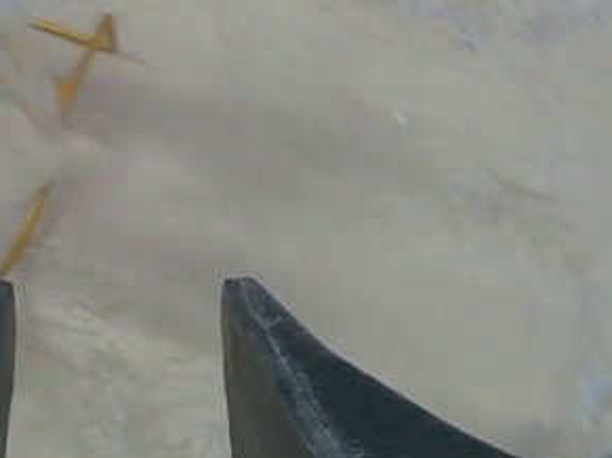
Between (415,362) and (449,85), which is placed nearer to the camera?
(415,362)

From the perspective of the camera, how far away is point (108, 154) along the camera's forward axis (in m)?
0.495

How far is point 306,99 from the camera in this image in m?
0.530

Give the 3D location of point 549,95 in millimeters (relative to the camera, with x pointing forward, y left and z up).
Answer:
(559, -136, 77)

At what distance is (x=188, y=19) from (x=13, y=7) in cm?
24.6

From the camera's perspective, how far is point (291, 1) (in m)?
0.552

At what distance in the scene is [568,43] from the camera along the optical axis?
0.575m

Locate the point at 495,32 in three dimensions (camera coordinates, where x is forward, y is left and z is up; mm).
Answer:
(569, -109, 117)

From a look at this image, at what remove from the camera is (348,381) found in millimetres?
101

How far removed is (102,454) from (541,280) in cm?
24.8

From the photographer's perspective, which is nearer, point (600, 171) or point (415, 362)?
point (415, 362)

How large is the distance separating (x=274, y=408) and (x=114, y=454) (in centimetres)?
36.8

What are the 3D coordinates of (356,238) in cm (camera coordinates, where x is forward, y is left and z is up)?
(50.5, -2.4, -0.5)

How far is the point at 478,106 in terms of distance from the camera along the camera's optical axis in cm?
54.8

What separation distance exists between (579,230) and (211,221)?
19.9cm

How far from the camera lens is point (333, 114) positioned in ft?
1.738

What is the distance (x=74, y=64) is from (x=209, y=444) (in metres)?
0.227

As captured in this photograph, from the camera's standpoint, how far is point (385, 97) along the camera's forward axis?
0.539 metres

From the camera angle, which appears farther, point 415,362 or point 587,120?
point 587,120

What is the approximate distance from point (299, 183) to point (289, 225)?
0.084 feet

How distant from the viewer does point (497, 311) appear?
0.504m
